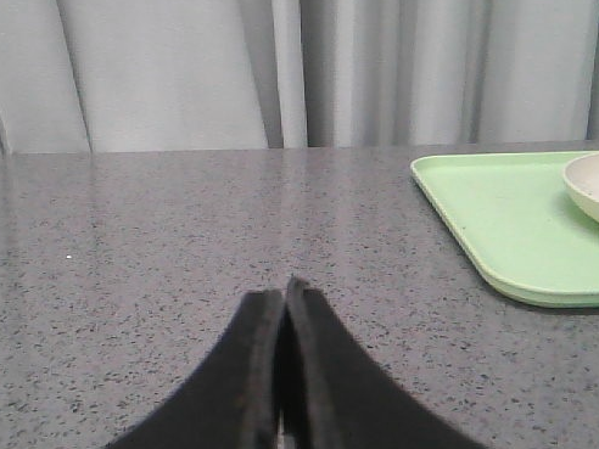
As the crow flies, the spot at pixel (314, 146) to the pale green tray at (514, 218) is 28.8 cm.
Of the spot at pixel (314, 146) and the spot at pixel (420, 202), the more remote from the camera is the spot at pixel (314, 146).
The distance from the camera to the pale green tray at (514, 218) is 44.6 cm.
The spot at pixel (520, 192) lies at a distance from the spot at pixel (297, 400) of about 44.7 cm.
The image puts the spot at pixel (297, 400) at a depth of 9.3 cm.
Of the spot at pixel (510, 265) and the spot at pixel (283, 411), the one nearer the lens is the spot at pixel (283, 411).
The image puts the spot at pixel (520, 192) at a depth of 49.8 cm.
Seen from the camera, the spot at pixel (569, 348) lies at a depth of 29.2 cm.
